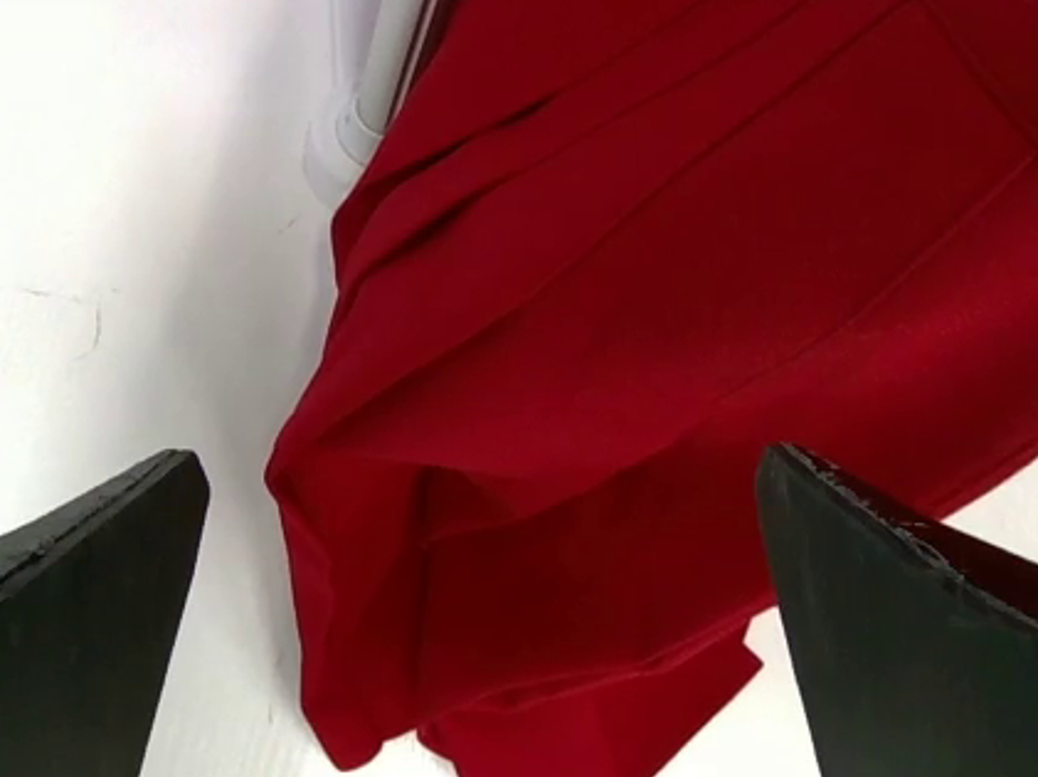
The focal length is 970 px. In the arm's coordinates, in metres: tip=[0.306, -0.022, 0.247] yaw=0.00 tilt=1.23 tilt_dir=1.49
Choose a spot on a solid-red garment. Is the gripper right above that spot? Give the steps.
Solid-red garment: pixel (728, 203)
Spot straight below the gripper: (372, 598)
Error right in the image ≈ 0.047 m
Error up in the image ≈ 0.051 m
Image right, in the arm's axes = (cos(yaw), sin(yaw)) = (cos(0.00), sin(0.00)) = (1.000, 0.000)
Image up, in the arm's axes = (-sin(yaw), cos(yaw)) = (0.000, 1.000)
Move = error right * image right + error up * image up = 0.047 * (1.000, 0.000) + 0.051 * (0.000, 1.000) = (0.047, 0.051) m
New position = tip + move = (0.306, -0.022) + (0.047, 0.051) = (0.353, 0.029) m
Distance to move = sqrt(0.047^2 + 0.051^2) = 0.069 m
Lined up (within 0.02 m)? 0.069 >= 0.02, so no
